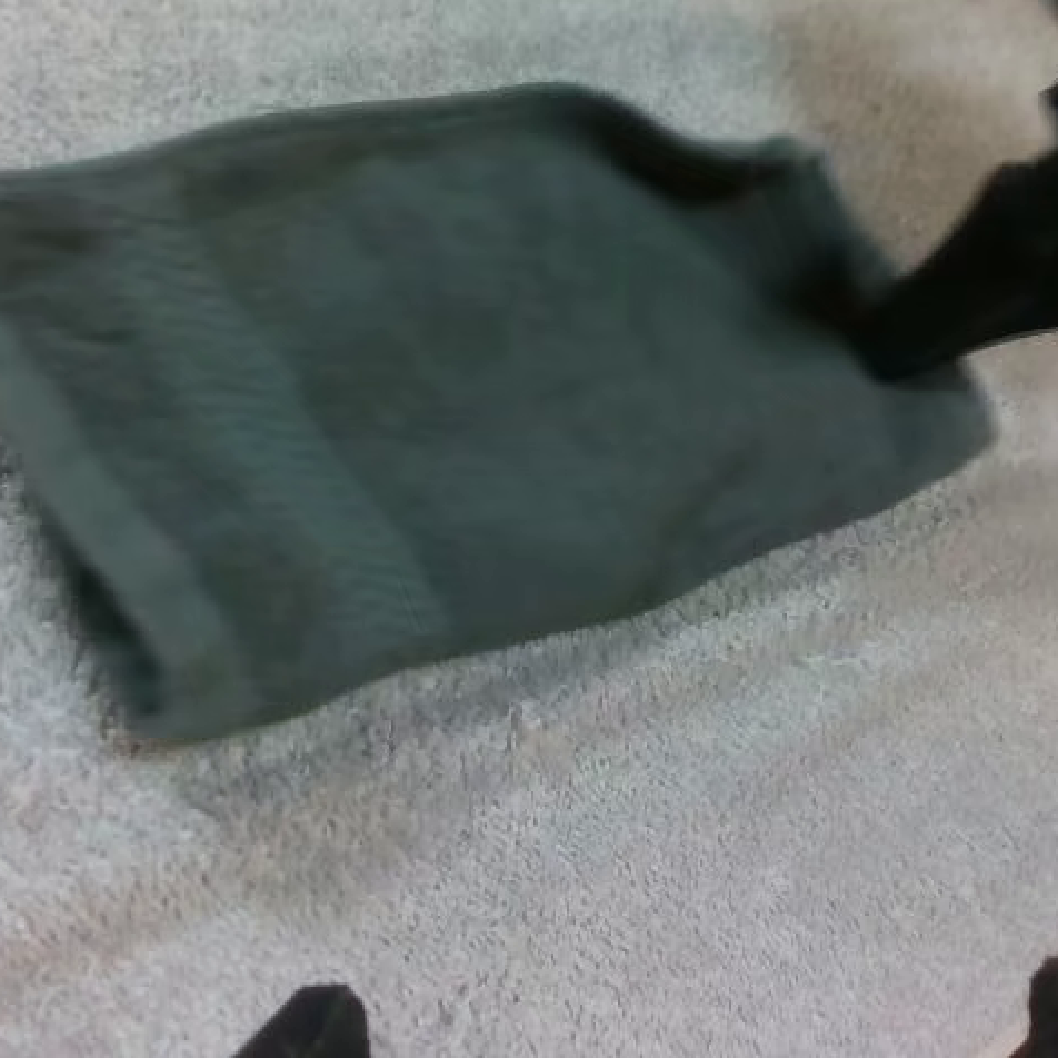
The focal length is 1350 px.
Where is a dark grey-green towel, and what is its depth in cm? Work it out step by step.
Position in the image: (376, 390)
Edge pixels: (377, 105), (535, 636)
Apparent span = √((535 − 377)² + (636 − 105)²) = 554 px
True span ≈ 15.1 cm
Depth = focal length × true span / apparent span = 1350 × 15.1 / 554 = 36.8 cm
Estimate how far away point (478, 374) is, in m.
0.35
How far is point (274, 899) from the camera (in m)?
0.28
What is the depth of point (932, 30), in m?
0.57
